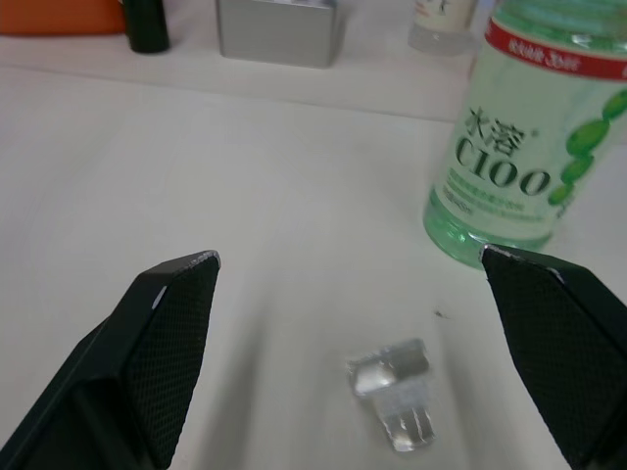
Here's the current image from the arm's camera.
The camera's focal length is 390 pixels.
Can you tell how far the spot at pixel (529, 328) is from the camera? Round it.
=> Approximately 8 centimeters.
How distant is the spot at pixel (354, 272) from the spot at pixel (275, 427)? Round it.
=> I get 8 centimeters.
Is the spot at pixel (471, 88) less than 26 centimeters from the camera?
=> Yes
